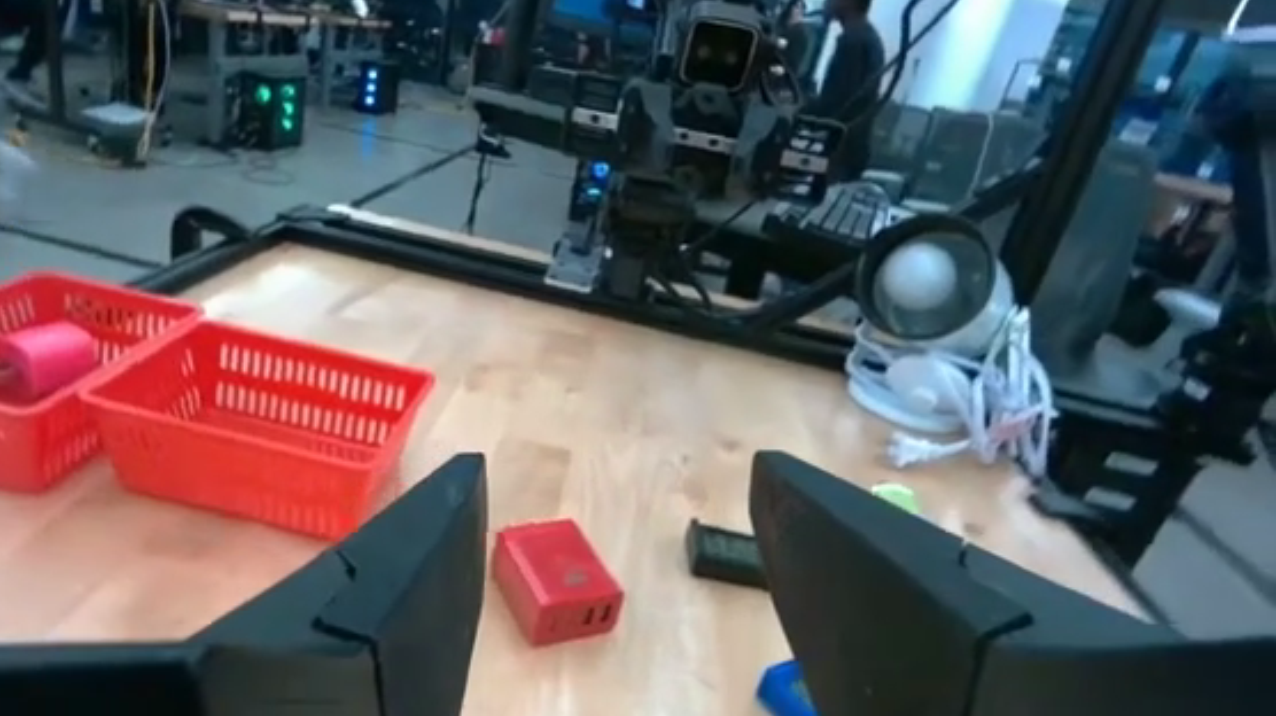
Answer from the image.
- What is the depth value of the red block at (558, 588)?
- roughly 341 mm
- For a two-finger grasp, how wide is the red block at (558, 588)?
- roughly 48 mm
